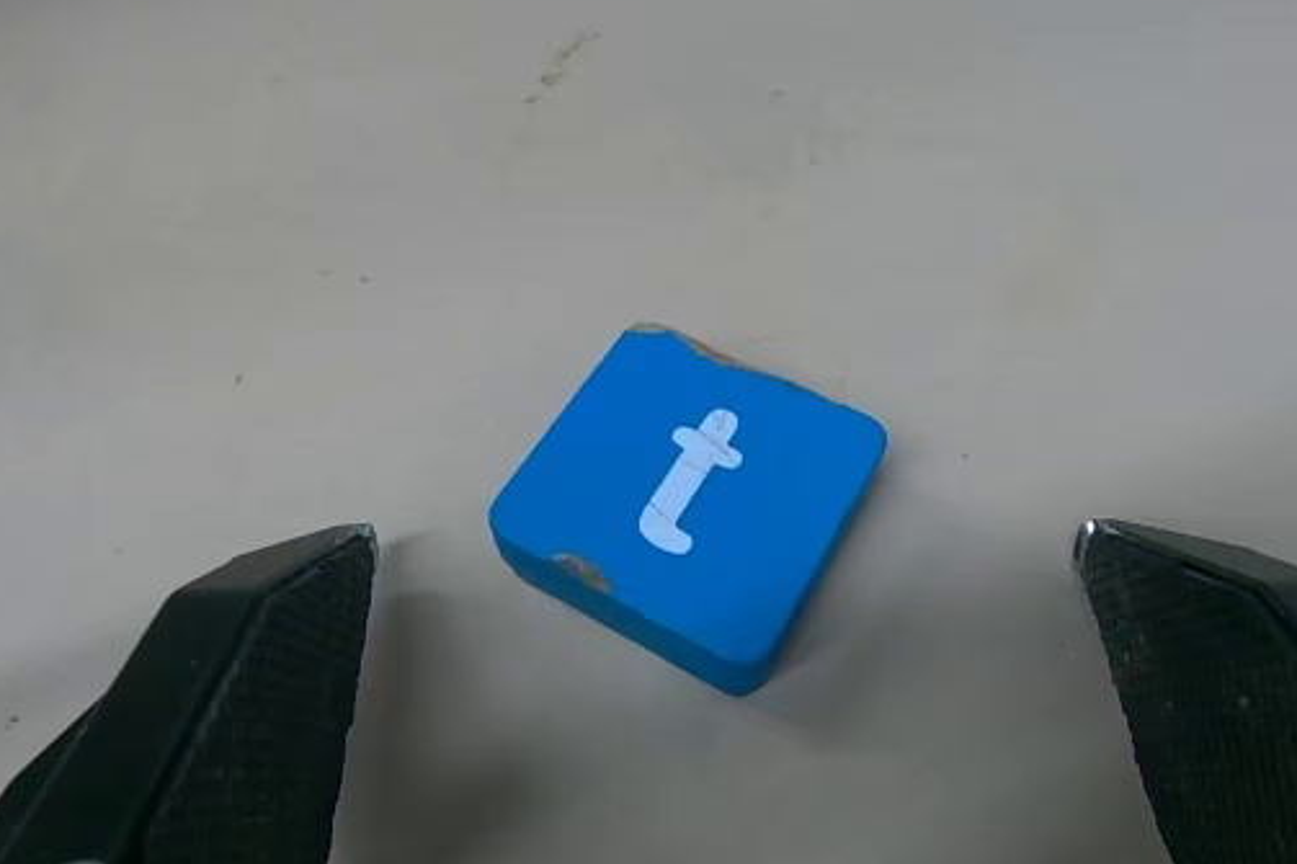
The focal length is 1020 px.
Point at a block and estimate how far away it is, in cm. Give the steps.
Position in the image: (682, 506)
Edges: (552, 425), (824, 567)
Apparent span = √((824 - 552)² + (567 - 425)²) = 307 px
Physical span ≈ 3.1 cm
Distance from the camera = focal length · physical span / apparent span = 1020 · 3.1 / 307 = 10.3 cm
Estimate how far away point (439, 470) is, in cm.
12.0
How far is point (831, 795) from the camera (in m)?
0.10
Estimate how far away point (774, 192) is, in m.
0.14
